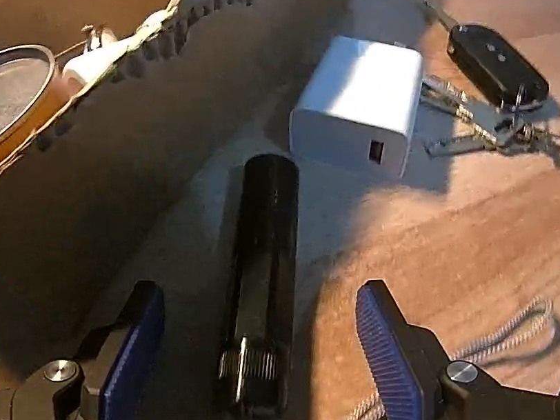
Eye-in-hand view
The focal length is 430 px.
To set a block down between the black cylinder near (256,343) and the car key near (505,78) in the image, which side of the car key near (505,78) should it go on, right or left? left
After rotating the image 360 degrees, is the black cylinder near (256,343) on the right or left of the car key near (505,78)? left
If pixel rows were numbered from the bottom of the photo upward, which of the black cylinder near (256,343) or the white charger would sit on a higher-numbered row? the white charger
